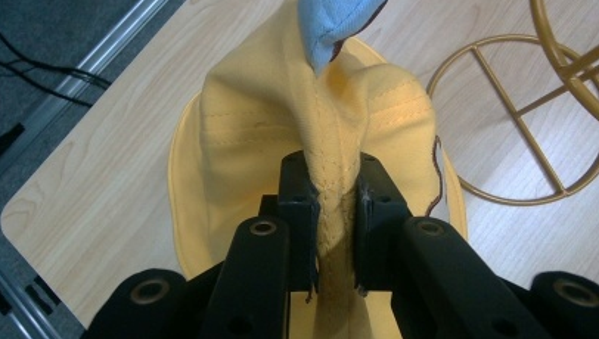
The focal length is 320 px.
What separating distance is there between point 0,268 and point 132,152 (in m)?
1.059

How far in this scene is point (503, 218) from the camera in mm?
279

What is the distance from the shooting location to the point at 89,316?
0.314m

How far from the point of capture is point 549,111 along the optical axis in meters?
0.288

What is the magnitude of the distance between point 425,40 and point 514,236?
19.8 cm

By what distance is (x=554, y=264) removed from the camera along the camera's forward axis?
0.883 feet

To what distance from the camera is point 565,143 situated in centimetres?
28.2

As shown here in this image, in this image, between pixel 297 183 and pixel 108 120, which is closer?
pixel 297 183

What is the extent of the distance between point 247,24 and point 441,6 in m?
0.198

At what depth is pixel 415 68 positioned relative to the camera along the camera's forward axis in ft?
1.012

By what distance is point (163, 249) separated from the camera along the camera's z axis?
1.033 feet

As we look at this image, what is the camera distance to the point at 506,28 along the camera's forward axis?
0.303 m

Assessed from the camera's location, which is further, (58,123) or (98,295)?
(58,123)

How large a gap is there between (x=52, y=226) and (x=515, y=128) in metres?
0.467

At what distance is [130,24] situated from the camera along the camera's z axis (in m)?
1.089

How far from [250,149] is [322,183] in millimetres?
52

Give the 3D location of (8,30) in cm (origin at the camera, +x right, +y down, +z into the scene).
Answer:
(-105.5, -50.5, 114.7)

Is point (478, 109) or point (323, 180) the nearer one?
point (323, 180)

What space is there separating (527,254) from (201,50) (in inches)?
14.45

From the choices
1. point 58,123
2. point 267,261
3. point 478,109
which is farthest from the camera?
point 58,123

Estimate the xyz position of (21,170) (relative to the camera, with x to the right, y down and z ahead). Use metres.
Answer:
(-0.924, 0.003, 1.051)

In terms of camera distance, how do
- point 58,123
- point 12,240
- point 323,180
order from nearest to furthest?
1. point 323,180
2. point 12,240
3. point 58,123

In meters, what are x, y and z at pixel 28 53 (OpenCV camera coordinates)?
(-0.961, -0.411, 1.122)
